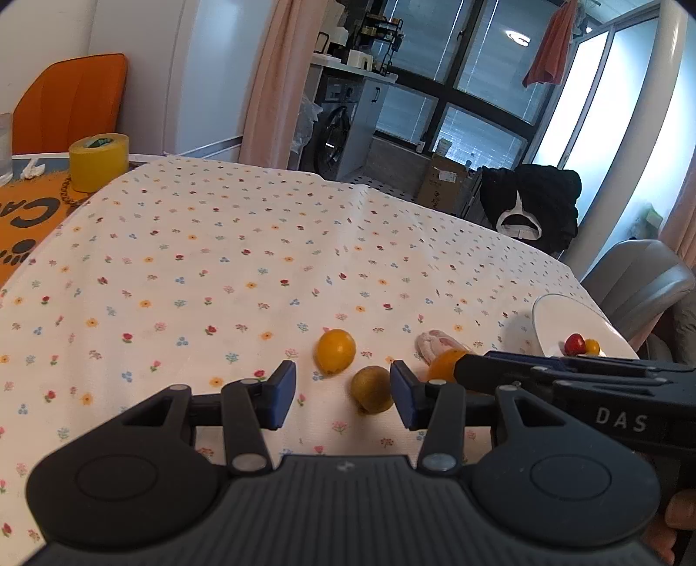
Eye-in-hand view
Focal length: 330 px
1. If only the right half of the picture were blacked out, would the yellow tape roll be mostly blacked out too?
no
2. Which word wrongly describes where the yellow tape roll is relative to the brownish-green fruit @ 372,388, left or right?
right
3. A curtain is lowered over the photo from its top edge. Which of the brownish-green fruit @ 372,388 or the yellow tape roll gets covered first?
the yellow tape roll
